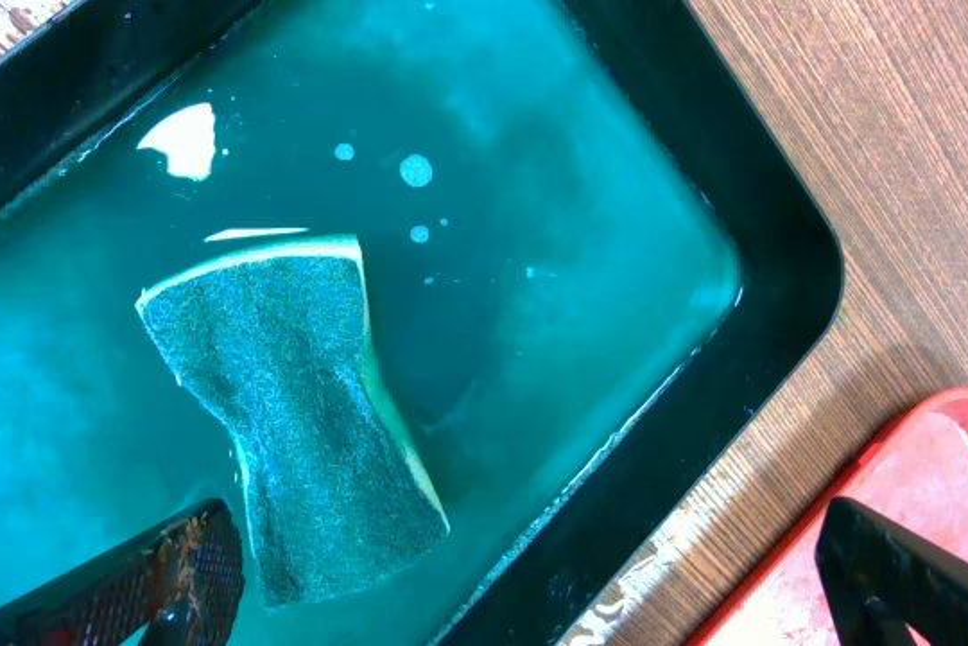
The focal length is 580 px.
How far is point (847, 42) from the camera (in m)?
0.227
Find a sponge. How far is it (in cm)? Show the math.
Location: (255, 322)
Edge pixels: (240, 253), (349, 591)
Apparent span = √((349 − 240)² + (591 − 253)²) = 355 px
Real span ≈ 8.9 cm
Depth = focal length × real span / apparent span = 580 × 8.9 / 355 = 14.5 cm
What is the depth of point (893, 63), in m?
0.237
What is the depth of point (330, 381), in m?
0.150
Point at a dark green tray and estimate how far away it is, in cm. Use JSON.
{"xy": [81, 70], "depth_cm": 13.0}
